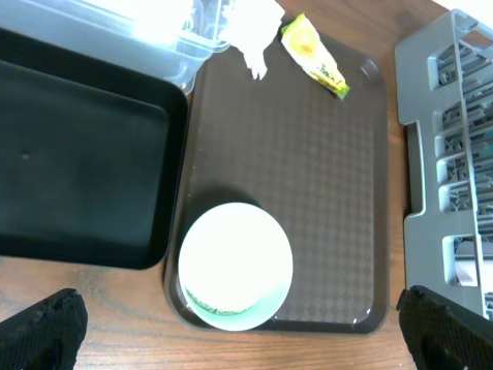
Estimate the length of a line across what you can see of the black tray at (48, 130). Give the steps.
True span ≈ 18.9 cm
Opposite edges: (28, 256), (49, 46)
Span in the image = √((49 − 28)² + (256 − 46)²) = 211 px
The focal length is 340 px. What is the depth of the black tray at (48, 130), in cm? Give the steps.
Distance from the camera = focal length × true span ÷ span in the image = 340 × 18.9 ÷ 211 = 30.5 cm
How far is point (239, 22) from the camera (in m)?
0.409
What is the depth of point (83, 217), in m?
0.313
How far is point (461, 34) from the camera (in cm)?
52.9
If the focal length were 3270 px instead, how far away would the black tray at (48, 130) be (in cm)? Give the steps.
Distance from the camera = focal length × true span ÷ span in the image = 3270 × 18.9 ÷ 211 = 292.9 cm
